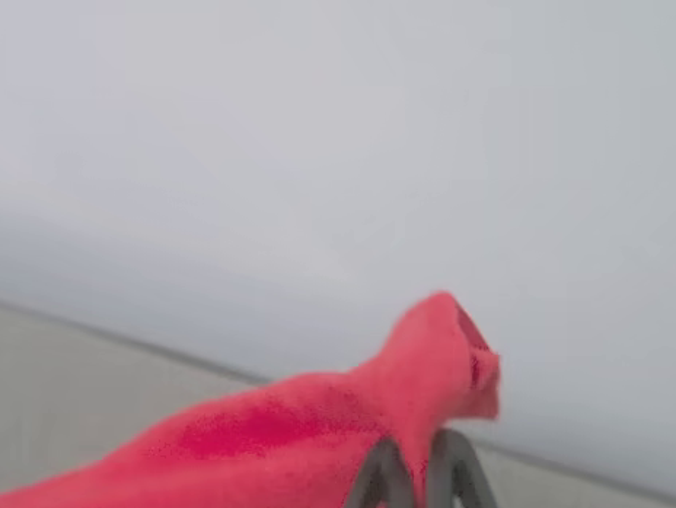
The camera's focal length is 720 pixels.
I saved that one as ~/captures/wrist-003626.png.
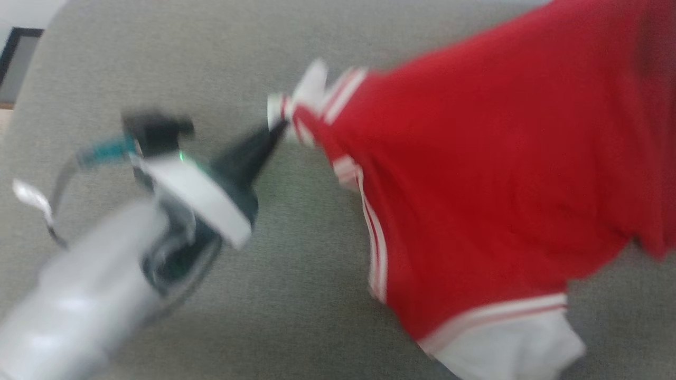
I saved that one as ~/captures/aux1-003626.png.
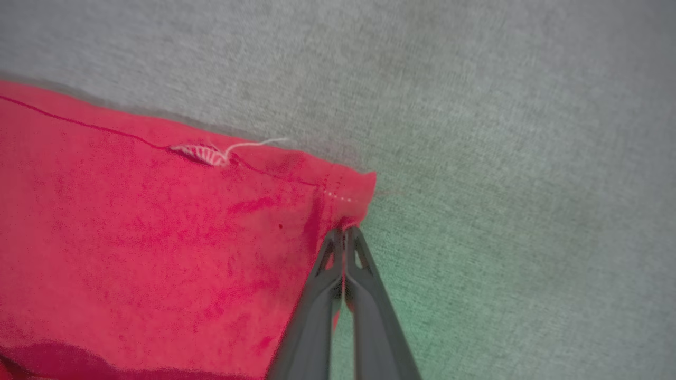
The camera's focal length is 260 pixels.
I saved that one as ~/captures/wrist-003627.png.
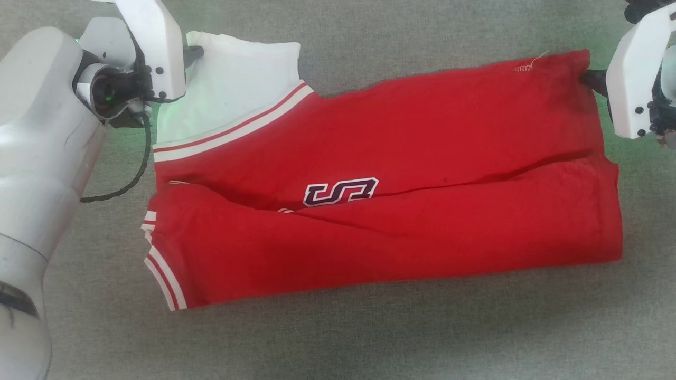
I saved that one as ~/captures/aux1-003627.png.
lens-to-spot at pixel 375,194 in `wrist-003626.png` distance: 426 millimetres
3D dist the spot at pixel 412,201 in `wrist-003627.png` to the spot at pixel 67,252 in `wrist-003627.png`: 159 millimetres
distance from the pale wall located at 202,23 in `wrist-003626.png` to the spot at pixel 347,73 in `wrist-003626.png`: 82 millimetres
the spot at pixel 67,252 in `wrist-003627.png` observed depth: 110 millimetres
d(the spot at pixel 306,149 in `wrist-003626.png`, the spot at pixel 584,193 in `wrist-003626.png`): 158 millimetres
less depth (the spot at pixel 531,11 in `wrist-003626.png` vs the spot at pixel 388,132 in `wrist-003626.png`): The spot at pixel 531,11 in `wrist-003626.png`
